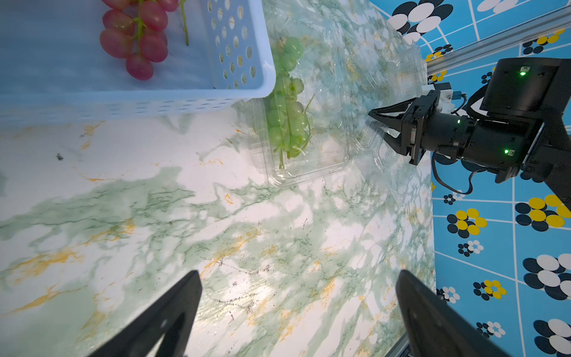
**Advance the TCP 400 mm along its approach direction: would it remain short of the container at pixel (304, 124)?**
No

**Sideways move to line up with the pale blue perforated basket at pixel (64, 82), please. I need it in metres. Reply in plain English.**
Laterally, the pale blue perforated basket at pixel (64, 82) lies away from the gripper tips by 0.168 m left.

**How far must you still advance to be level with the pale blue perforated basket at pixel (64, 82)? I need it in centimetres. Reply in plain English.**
Along the gripper's pointing direction, the pale blue perforated basket at pixel (64, 82) lies ahead of the fingertips by 9.3 cm.

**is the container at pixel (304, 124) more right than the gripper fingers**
Yes

